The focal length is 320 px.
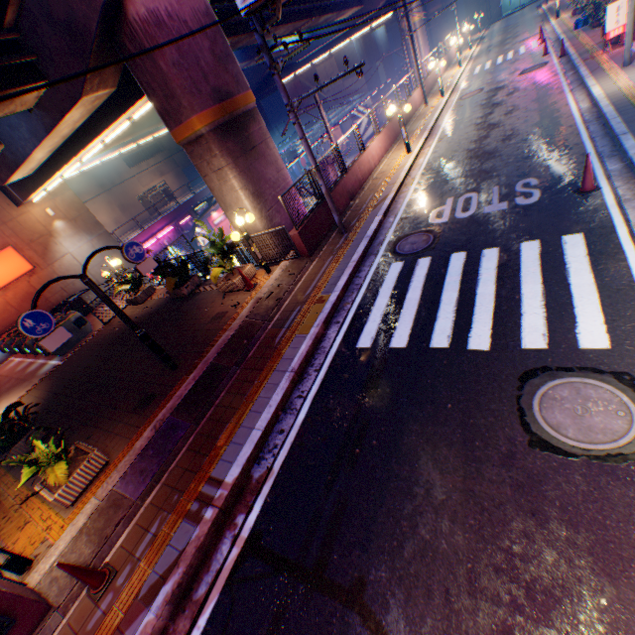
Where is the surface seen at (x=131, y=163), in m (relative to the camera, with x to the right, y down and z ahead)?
(-28.66, -23.77, 48.91)

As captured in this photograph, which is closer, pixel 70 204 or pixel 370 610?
pixel 370 610

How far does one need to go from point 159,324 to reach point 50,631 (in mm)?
8645

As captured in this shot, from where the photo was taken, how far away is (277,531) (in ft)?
15.1

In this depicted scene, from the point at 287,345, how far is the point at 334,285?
7.61 ft

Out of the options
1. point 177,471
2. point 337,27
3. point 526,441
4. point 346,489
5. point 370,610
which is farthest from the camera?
point 337,27

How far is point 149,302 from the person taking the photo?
578 inches

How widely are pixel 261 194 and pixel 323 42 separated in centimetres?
3222

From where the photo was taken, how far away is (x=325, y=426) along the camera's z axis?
18.4ft

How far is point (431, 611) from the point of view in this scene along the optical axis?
3.28 meters

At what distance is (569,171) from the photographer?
27.7 ft

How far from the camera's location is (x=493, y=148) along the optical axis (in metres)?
11.8

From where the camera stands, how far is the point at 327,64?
1681 inches

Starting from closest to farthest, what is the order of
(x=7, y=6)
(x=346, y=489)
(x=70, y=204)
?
(x=346, y=489), (x=7, y=6), (x=70, y=204)

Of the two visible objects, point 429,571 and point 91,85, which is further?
point 91,85

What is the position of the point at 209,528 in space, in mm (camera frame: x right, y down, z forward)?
(-1654, 3240, 4879)

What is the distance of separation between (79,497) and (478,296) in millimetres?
8996

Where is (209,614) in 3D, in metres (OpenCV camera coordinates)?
(-1.41, 3.88, 4.15)

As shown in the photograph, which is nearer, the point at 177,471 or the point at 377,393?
the point at 377,393

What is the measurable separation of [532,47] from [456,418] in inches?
1211

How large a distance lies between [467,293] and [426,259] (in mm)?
1919

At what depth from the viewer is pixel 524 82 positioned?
16.7 m

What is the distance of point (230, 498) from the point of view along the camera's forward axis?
206 inches
